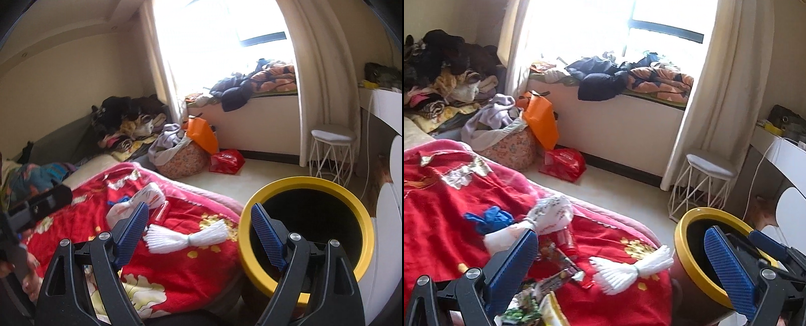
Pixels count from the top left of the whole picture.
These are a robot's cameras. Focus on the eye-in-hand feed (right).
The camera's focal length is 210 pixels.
closest to cam between the orange bag seen at [540, 120] and the white printed bag seen at [549, 215]?
Answer:
The white printed bag.
Can you tell how far the surface at [450, 91] is from the camera, in cm?
Answer:
117.9 centimetres.
Do you think the red bag seen at [564, 163] or the small red bottle seen at [567, 241] is closer to the camera?
Answer:
The small red bottle.
Camera distance of the yellow-rimmed black bin seen at [688, 260], in cm?
Answer:
28.3 centimetres.
How far does the camera sit from the blue glove seen at [490, 218], in cm?
Answer:
29.2 centimetres.
The surface at [626, 133] or the surface at [781, 110]: which one is farther away from the camera?
Answer:
The surface at [626, 133].
how far is it the small red bottle seen at [567, 241] to the blue glove seen at [490, 218]
Measure in cm.
Answer:
13.4 centimetres.
Could you estimate how far the surface at [630, 83] is from the camera, in cm?
Answer:
140.8 centimetres.
